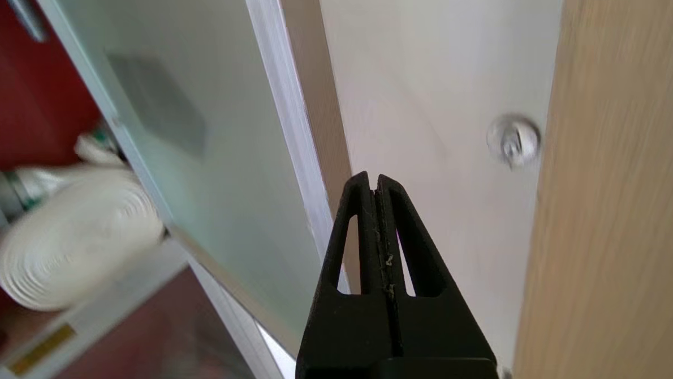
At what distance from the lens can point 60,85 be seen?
0.65 meters

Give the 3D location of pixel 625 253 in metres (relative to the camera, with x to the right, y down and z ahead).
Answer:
(0.154, 0.034, 0.190)

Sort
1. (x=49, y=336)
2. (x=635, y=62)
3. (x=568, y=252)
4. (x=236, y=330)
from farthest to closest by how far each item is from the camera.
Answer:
(x=236, y=330) → (x=49, y=336) → (x=568, y=252) → (x=635, y=62)

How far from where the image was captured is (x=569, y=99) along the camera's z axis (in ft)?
0.57

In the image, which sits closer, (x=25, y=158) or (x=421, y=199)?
(x=421, y=199)

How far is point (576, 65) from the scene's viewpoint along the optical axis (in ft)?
0.54

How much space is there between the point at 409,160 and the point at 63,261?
1.927ft

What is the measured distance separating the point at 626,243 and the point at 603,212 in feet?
0.07

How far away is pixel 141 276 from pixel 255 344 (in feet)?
1.32

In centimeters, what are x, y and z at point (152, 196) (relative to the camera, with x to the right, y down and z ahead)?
(-33.7, 1.2, 66.8)

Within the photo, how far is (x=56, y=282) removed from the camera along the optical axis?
0.60m

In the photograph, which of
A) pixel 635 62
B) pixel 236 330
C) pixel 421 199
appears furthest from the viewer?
pixel 236 330

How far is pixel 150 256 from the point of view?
0.70 m

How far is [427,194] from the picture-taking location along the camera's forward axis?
1.482ft

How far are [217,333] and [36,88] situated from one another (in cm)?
61.6

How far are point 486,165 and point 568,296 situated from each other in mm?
183

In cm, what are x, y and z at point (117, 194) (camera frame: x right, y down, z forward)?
(-39.0, 0.9, 64.8)

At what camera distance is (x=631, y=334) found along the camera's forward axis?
21.1 cm

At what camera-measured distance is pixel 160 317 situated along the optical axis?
29.27 inches

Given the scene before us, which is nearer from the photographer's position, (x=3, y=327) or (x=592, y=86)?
(x=592, y=86)

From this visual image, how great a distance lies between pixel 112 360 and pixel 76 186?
1.101 ft

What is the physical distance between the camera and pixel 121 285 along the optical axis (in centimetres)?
67.3

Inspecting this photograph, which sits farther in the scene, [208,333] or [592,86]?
[208,333]
